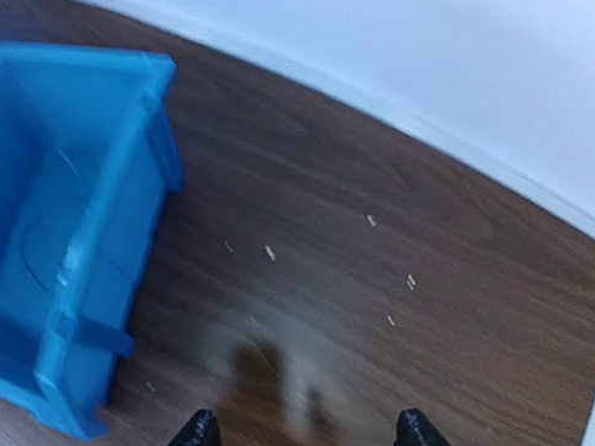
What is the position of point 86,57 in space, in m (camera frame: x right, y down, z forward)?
(-0.143, -0.111, 0.239)

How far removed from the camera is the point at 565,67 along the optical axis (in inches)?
10.03

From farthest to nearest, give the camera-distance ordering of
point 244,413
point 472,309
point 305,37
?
1. point 305,37
2. point 472,309
3. point 244,413

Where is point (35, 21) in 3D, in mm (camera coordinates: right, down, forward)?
(-329, -249, 401)

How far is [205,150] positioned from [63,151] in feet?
0.444

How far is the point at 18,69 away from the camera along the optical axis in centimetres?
24.7

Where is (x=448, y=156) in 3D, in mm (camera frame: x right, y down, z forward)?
(143, -63, 369)

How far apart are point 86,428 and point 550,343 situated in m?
0.363

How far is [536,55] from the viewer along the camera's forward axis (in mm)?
262

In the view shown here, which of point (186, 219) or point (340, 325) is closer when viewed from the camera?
point (340, 325)

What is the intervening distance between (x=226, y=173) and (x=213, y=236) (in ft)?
0.185

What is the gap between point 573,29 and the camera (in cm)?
22.6

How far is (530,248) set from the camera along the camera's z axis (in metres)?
0.338

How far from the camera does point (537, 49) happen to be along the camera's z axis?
0.844 feet

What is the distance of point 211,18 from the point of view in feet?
1.313

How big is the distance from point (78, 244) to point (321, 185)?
0.677 ft

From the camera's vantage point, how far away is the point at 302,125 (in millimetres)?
364

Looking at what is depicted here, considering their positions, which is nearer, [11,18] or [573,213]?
[573,213]

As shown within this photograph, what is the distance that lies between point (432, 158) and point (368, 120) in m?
0.070

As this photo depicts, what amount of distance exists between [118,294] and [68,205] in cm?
11.0

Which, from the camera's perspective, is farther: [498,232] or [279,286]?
[498,232]

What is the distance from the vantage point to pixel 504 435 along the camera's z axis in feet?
0.900

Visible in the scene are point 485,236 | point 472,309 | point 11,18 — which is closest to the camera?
point 472,309
